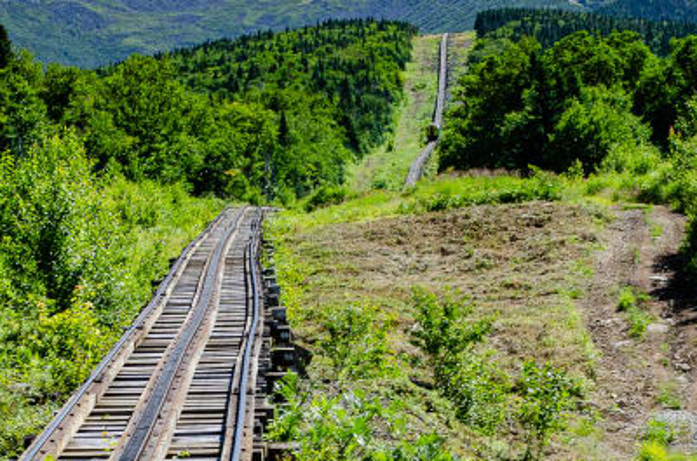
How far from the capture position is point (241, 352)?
1470cm

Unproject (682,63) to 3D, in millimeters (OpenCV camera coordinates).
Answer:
(28562, -14159, 79407)

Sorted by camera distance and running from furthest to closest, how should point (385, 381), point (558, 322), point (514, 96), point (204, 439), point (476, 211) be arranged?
point (514, 96), point (476, 211), point (558, 322), point (385, 381), point (204, 439)

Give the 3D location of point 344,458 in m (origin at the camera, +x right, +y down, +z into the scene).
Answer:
(-0.06, 3.00, 11.39)

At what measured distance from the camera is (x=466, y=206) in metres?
38.0

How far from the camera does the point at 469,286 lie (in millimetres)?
27671

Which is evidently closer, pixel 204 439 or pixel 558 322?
pixel 204 439

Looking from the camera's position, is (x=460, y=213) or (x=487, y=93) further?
(x=487, y=93)

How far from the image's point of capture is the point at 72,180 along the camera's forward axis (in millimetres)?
20330

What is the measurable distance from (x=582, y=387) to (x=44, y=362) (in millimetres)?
11451

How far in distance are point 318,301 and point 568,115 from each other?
3359 centimetres

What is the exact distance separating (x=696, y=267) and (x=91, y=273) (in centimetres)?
1704

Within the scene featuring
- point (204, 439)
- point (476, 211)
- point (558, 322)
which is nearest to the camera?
point (204, 439)

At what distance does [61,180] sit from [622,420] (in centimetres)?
1286

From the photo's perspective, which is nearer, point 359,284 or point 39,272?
point 39,272

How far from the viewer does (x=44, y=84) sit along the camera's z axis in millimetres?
75941

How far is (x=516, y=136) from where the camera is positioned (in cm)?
6200

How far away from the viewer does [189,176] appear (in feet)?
228

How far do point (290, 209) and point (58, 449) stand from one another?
4628 centimetres

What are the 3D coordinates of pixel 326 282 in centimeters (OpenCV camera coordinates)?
(-69, 164, 2751)

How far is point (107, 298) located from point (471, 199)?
22570 mm

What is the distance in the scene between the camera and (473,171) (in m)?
49.7

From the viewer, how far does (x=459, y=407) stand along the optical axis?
674 inches
